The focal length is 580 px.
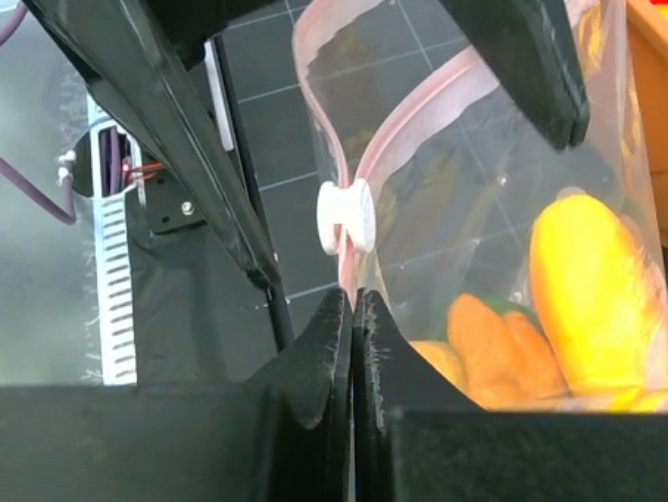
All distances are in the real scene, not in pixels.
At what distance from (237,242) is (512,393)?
204 mm

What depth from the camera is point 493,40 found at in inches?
4.91

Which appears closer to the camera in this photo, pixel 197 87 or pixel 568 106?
pixel 568 106

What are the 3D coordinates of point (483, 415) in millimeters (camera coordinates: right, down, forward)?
(9, 10, 33)

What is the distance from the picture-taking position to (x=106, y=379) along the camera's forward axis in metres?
0.42

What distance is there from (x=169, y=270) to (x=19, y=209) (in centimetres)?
15.8

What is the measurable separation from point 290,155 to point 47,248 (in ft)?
0.70

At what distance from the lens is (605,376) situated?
0.842ft

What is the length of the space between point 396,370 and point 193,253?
38.7cm

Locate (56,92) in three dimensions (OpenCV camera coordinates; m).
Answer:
(-0.269, -0.155, 0.567)

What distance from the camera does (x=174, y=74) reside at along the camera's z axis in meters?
0.10

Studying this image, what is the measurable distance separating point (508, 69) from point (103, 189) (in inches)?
17.54

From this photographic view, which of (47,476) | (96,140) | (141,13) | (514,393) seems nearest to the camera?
(47,476)

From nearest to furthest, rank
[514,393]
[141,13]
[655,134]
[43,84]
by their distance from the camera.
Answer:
[141,13]
[514,393]
[655,134]
[43,84]

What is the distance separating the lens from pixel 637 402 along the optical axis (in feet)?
0.83

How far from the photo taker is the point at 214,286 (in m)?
0.44

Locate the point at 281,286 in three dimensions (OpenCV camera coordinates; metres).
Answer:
(-0.039, 0.026, 0.439)

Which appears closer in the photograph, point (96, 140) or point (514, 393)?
point (514, 393)

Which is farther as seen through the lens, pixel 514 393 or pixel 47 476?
pixel 514 393

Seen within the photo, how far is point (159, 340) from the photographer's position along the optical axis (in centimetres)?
42.8

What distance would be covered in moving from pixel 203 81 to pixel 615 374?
1.440ft

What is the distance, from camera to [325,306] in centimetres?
12.6

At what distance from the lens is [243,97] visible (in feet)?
1.75
